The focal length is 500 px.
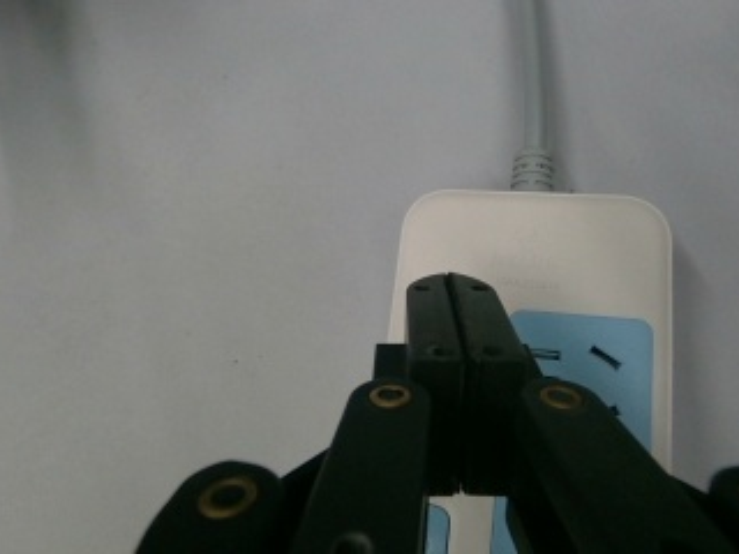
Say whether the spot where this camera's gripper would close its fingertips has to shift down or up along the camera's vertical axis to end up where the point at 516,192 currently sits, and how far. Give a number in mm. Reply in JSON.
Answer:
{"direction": "up", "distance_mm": 30}

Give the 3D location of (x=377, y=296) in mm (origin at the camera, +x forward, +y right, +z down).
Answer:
(169, 3, 7)

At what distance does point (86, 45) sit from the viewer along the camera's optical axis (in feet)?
0.78

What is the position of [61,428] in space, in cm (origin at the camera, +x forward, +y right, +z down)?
(18.8, -11.2, 5.5)

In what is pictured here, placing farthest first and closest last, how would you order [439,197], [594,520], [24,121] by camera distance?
[24,121] > [439,197] > [594,520]

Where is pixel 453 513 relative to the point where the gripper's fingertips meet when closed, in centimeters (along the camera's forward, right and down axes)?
(0.5, 0.5, 4.9)

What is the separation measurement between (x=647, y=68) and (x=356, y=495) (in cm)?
17.4

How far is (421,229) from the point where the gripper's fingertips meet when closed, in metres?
0.03

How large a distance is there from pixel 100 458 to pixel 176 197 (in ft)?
0.33

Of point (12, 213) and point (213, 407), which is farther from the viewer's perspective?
point (12, 213)

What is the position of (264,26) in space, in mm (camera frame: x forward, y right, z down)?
(212, -44, -105)

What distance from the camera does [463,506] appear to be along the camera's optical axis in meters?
0.12

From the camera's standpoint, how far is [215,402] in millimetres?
175

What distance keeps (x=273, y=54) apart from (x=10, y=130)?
12.9cm

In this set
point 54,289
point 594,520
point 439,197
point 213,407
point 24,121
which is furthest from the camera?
point 24,121

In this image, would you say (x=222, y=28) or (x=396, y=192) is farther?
(x=222, y=28)

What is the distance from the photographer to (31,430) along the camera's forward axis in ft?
0.63

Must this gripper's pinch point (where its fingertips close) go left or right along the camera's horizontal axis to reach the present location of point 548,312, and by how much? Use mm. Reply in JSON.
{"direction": "right", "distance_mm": 31}

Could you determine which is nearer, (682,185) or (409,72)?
(682,185)

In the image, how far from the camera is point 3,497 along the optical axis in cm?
18.8

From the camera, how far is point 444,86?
182 millimetres

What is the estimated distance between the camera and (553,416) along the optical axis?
0.06m

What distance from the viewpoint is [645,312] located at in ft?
0.39

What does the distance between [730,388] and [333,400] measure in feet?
0.38

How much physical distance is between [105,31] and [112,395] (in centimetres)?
16.7

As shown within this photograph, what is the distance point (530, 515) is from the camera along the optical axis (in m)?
0.06

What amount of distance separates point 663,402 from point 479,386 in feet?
0.23
